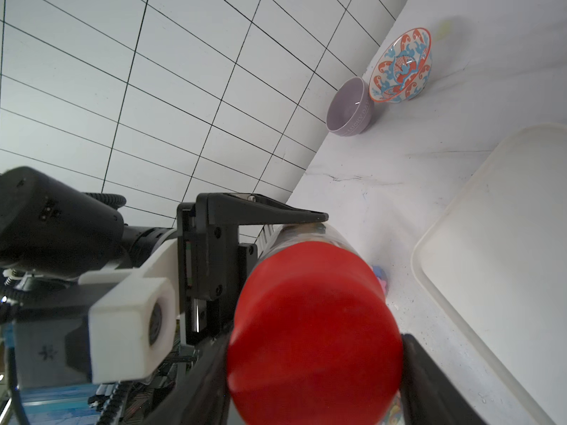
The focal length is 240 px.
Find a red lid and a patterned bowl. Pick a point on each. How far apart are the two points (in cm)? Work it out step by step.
Red lid: pixel (314, 365), depth ≈ 7.8 cm
Patterned bowl: pixel (401, 69), depth ≈ 45.4 cm
Offset in the image plane ≈ 34.3 cm
Depth offset = 45.4 − 7.8 = 37.6 cm
Straight-line distance = √(offset in the image plane² + depth offset²) = √(34.3² + 37.6²) = 50.9 cm
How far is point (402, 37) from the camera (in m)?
0.42
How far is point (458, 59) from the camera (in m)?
0.38
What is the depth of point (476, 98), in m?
0.34
